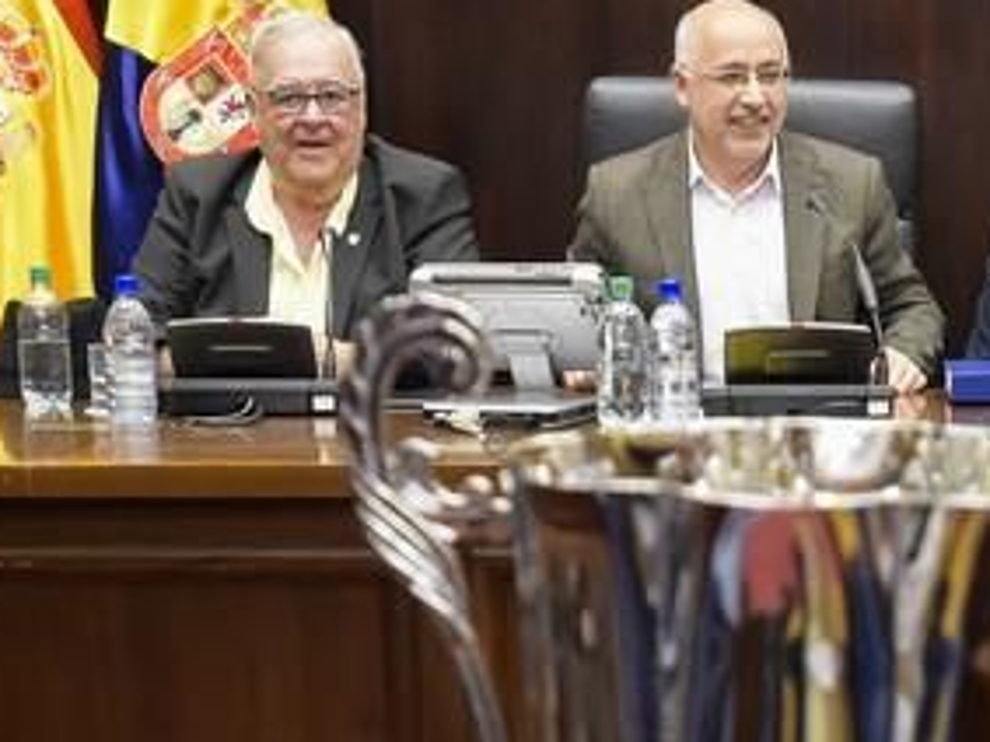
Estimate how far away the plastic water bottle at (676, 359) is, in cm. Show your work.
Edge pixels: (673, 280), (679, 422)
Real span across the line of sight ≈ 17.2 cm
Apparent span = √((679 − 673)² + (422 − 280)²) = 142 px
Focal length ≈ 2220 px
Distance = focal length × real span ÷ apparent span = 2220 × 17.2 ÷ 142 = 268.9 cm
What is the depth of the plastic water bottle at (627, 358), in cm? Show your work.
Edge pixels: (624, 275), (624, 421)
Real span across the line of sight ≈ 17.4 cm
Apparent span = 421 − 275 = 146 px
Distance = focal length × real span ÷ apparent span = 2220 × 17.4 ÷ 146 = 264.6 cm
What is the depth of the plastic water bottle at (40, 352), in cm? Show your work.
Edge pixels: (39, 264), (46, 422)
Real span across the line of sight ≈ 19.6 cm
Apparent span = √((46 − 39)² + (422 − 264)²) = 158 px
Distance = focal length × real span ÷ apparent span = 2220 × 19.6 ÷ 158 = 275.4 cm
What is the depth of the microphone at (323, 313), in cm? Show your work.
Edge pixels: (321, 229), (331, 377)
Real span across the line of sight ≈ 19.5 cm
Apparent span = √((331 − 321)² + (377 − 229)²) = 148 px
Distance = focal length × real span ÷ apparent span = 2220 × 19.5 ÷ 148 = 292.5 cm
